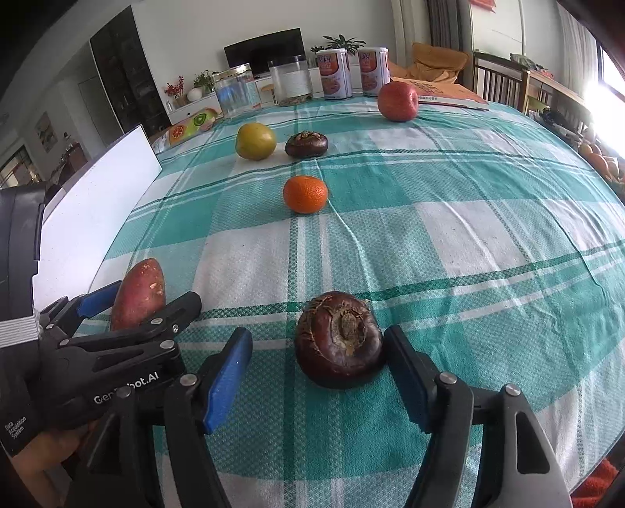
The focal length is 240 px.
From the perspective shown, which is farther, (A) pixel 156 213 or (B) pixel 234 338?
(A) pixel 156 213

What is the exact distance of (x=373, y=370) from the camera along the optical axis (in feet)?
0.312

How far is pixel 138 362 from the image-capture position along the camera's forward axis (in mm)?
75

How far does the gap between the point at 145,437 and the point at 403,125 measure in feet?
1.304

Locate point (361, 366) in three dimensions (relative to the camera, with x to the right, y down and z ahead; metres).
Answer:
(0.019, 0.041, 0.093)

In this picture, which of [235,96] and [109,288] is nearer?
[109,288]

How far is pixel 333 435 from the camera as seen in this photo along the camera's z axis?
0.299 feet

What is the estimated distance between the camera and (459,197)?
17.7 centimetres

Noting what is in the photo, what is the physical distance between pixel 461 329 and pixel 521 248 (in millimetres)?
95

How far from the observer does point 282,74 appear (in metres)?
0.377

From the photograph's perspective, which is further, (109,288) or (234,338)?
(109,288)

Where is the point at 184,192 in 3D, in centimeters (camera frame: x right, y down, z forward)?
(-16.4, -9.6, 25.8)

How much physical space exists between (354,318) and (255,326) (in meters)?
0.061

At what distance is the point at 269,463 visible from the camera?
8.5cm

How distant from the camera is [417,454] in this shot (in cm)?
7.8

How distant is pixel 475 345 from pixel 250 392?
0.122m

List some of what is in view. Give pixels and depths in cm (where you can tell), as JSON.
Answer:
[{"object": "red apple", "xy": [397, 101], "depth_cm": 26.0}, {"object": "yellow-green fruit", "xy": [256, 141], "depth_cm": 23.9}, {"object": "sweet potato", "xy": [139, 293], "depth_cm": 12.5}, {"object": "orange tangerine", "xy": [306, 194], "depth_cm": 17.0}, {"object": "dark brown water chestnut", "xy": [338, 338]}]

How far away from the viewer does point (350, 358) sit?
0.308 feet
